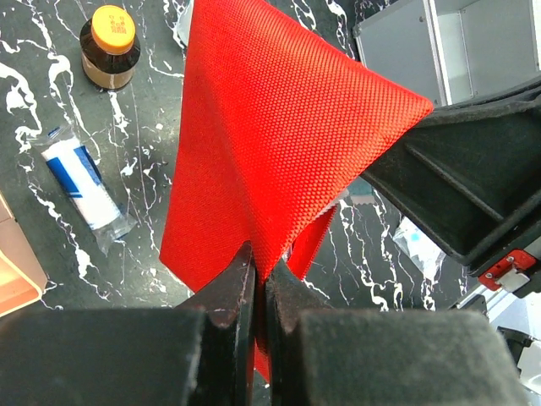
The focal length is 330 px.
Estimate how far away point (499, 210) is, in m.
0.125
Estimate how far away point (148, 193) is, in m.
0.346
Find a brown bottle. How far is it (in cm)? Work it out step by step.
Pixel: (107, 38)
Endpoints: (82, 50), (138, 44)
Span in the image = sqrt((138 - 82)**2 + (50 - 44)**2) = 56 px
Physical span ~ 4.3 cm
Distance = focal length * physical span / span in the image = 330 * 4.3 / 56 = 25.3 cm
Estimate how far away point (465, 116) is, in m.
0.124
